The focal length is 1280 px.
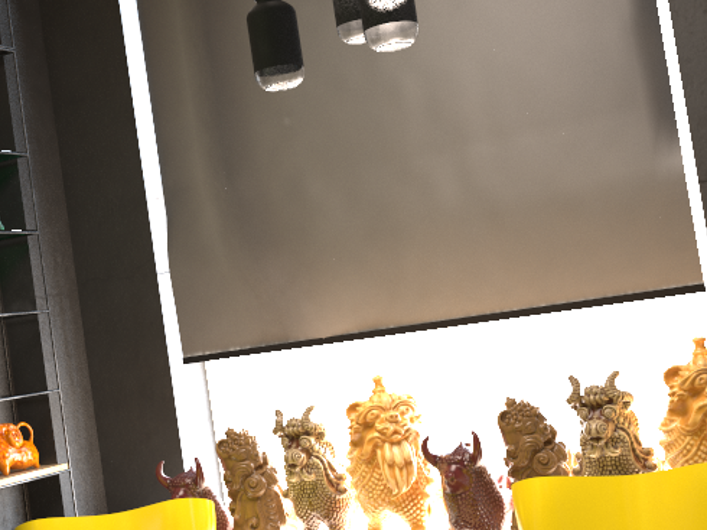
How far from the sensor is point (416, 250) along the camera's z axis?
4951 mm

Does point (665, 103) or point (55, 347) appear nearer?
point (665, 103)

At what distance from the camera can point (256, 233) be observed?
5.24 metres

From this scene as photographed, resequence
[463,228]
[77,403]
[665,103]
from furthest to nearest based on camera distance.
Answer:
[77,403] → [463,228] → [665,103]

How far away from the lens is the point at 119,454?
558 centimetres

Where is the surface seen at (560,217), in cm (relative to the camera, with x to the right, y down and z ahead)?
(75, -17, 471)

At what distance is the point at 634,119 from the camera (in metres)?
4.60

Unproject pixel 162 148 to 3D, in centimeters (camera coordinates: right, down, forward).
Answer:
(-83, -50, 547)

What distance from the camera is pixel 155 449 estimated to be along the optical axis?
550 cm

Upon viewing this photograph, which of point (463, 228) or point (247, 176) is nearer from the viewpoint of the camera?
point (463, 228)

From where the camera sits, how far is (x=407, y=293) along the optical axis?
4.98 m

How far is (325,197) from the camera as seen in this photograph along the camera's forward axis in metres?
5.11

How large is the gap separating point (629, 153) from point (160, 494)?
2.45 m

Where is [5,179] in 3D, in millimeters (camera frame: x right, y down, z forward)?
(-1513, -370, 5454)

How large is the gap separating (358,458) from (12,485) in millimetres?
1522

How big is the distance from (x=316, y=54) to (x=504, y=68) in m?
0.79

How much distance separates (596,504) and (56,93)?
132 inches

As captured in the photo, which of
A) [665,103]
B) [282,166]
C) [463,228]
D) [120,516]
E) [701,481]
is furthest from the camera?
[282,166]

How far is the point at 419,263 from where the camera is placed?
495cm

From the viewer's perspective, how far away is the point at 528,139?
4.76m

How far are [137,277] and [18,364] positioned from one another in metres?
0.64

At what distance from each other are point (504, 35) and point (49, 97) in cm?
213

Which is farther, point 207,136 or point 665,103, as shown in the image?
point 207,136
